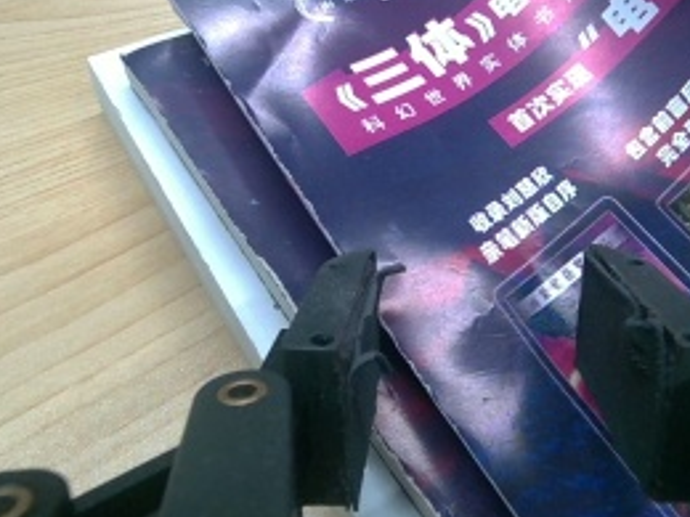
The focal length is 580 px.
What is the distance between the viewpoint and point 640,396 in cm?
7.2

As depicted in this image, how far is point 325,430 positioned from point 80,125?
144 millimetres

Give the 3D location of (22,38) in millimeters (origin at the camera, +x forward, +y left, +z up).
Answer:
(201, 104, 72)

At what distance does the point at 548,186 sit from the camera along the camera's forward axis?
117 millimetres

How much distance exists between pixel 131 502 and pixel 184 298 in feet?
0.278

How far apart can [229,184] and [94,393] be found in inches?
2.30

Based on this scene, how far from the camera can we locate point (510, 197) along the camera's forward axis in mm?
115

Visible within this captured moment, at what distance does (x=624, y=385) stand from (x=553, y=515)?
2.2 cm

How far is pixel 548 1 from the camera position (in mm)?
158

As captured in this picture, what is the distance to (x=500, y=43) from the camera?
150 millimetres

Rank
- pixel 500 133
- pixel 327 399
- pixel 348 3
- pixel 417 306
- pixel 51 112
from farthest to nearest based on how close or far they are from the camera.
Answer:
pixel 51 112 > pixel 348 3 > pixel 500 133 > pixel 417 306 > pixel 327 399

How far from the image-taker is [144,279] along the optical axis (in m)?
0.150

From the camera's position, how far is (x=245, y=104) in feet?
0.396

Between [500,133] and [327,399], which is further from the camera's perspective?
[500,133]

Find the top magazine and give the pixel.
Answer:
[601,155]

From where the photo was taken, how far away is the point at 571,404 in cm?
9.0

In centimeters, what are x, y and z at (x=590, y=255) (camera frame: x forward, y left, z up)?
(9.0, -4.0, 0.0)

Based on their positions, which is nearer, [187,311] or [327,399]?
[327,399]
